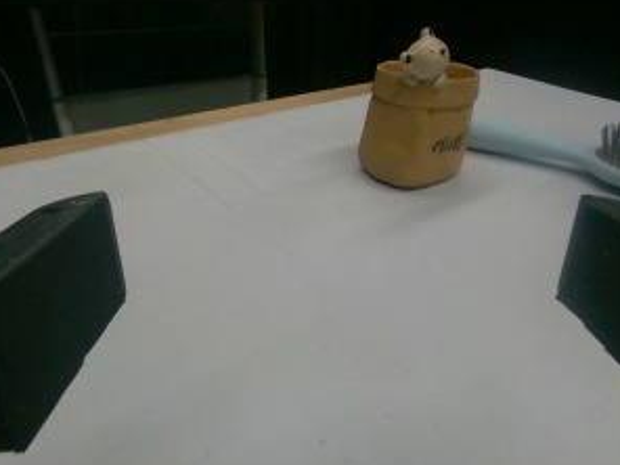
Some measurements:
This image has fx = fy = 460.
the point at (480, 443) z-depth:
16 centimeters.
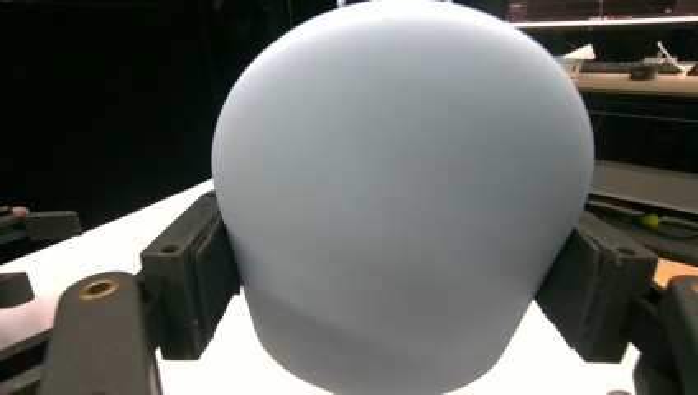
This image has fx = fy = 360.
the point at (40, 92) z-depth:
95 centimeters.
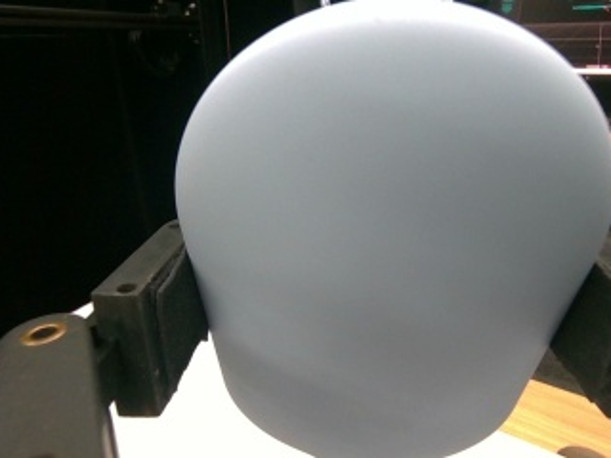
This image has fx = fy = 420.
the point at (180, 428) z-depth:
35 centimeters.
